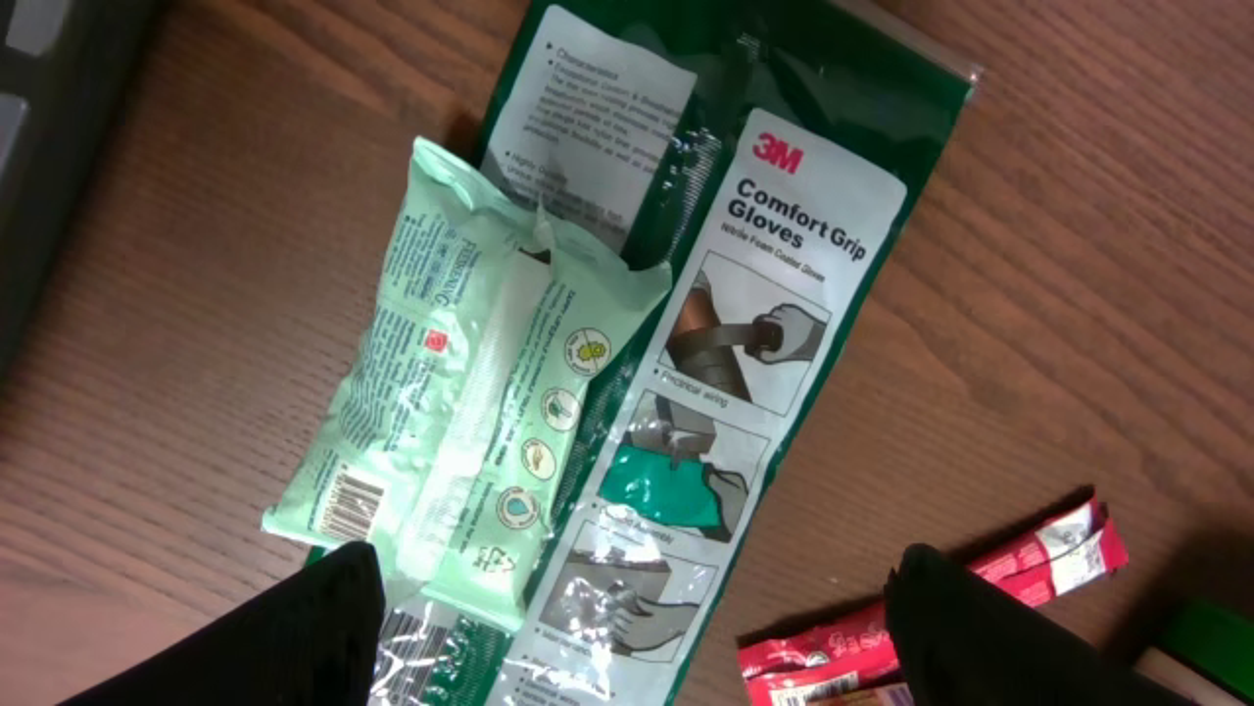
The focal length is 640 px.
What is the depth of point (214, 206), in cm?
19.6
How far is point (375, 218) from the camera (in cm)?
20.2
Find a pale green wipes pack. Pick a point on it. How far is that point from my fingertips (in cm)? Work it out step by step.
Where the fingertips would meet: pixel (625, 579), depth ≈ 9.5 cm
Pale green wipes pack: pixel (463, 285), depth ≈ 17.1 cm
Forward = object depth − fingertip depth = 17.1 − 9.5 = 7.6 cm
Right of the fingertips ≈ -4.4 cm
Down from the fingertips ≈ -5.2 cm
Total distance = √(forward² + right² + down²) = √(7.6² + (-4.4)² + (-5.2)²) = 10.2 cm
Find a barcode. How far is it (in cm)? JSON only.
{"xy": [355, 499], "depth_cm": 18.2}
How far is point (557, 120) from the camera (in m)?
0.19
